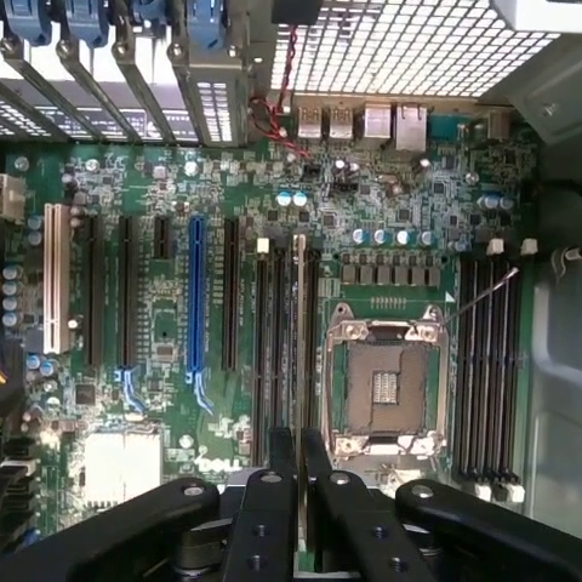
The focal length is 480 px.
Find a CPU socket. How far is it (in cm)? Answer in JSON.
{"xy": [382, 388], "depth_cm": 29.2}
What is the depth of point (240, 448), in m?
0.291
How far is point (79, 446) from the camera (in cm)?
28.9
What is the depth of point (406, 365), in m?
0.291
